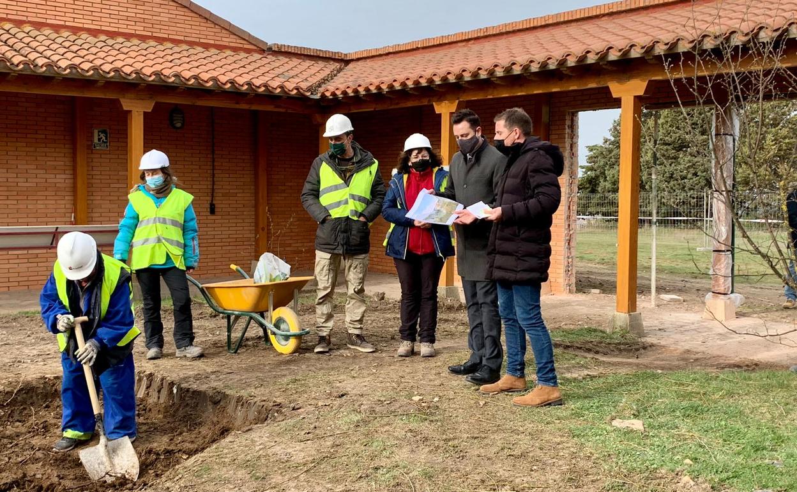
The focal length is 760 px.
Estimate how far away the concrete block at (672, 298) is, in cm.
1133.6
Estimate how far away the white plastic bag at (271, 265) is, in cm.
680.1
